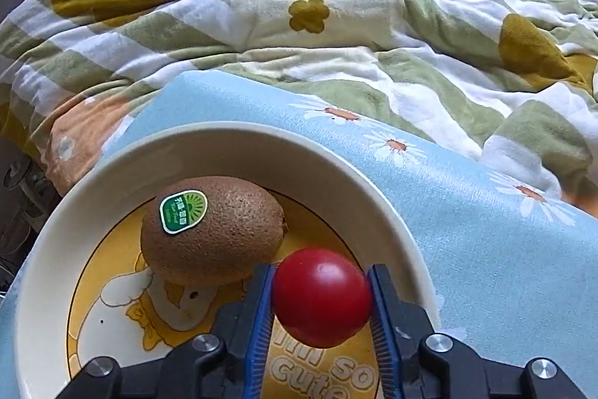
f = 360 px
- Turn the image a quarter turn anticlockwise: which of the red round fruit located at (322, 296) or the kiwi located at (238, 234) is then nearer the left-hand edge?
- The kiwi.
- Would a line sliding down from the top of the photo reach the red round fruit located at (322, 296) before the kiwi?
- No.
